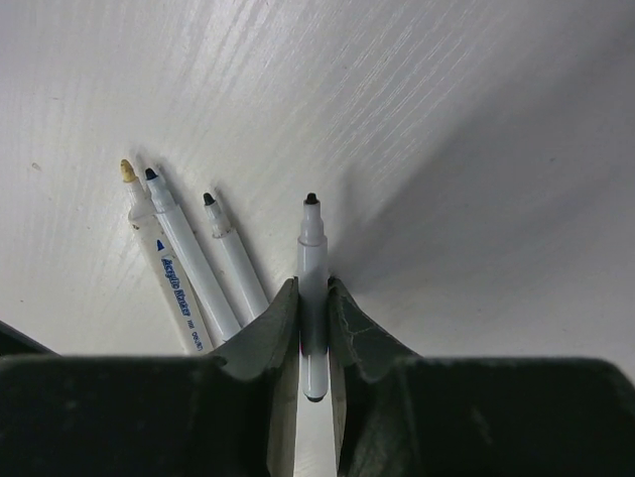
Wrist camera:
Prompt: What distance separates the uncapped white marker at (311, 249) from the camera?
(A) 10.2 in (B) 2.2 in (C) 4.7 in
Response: C

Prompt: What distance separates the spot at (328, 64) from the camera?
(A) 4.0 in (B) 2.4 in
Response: A

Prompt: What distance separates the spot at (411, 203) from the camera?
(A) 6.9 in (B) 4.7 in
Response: B

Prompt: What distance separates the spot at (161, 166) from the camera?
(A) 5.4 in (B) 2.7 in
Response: A

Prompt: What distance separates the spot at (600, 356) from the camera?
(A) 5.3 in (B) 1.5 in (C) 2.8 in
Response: A

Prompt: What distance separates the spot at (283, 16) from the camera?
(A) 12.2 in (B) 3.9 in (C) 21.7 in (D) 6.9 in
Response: B

